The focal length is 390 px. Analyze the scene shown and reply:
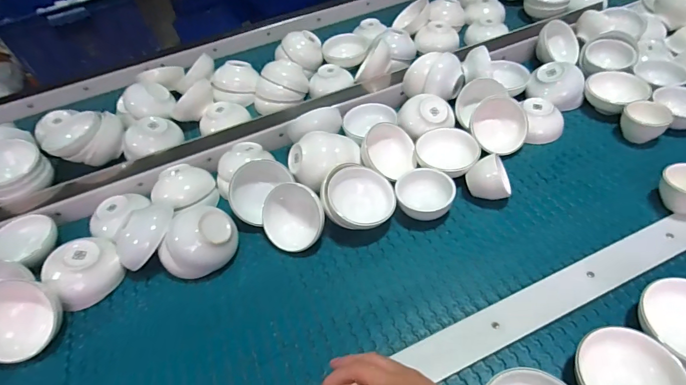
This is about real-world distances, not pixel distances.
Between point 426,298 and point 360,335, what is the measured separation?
11.1 centimetres

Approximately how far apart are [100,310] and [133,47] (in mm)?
1063

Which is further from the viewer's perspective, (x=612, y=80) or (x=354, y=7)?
(x=354, y=7)

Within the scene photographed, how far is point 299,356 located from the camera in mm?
542

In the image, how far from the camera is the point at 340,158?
0.70m

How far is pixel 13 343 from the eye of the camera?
584 mm

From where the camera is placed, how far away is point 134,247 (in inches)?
24.91

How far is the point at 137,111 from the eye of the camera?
0.90 m

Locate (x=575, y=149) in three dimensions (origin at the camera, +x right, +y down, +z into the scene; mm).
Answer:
(451, -84, 741)

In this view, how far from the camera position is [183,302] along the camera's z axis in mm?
624

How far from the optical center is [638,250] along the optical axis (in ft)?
1.91

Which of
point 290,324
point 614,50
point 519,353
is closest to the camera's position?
point 519,353

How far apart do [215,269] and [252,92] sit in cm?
45.9

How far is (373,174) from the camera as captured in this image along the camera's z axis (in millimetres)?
651

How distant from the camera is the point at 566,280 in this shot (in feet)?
1.86

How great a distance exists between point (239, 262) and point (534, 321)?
18.13 inches

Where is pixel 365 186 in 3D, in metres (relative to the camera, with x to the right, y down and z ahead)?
(0.039, -0.011, 0.656)

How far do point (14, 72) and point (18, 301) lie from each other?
4.484 feet

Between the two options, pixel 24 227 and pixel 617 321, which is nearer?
pixel 617 321

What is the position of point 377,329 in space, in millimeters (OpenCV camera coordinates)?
(50, 197, 557)

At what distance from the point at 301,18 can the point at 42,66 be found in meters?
0.89

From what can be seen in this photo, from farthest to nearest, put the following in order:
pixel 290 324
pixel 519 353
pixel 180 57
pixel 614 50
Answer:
pixel 180 57, pixel 614 50, pixel 290 324, pixel 519 353

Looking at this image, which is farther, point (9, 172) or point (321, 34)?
point (321, 34)
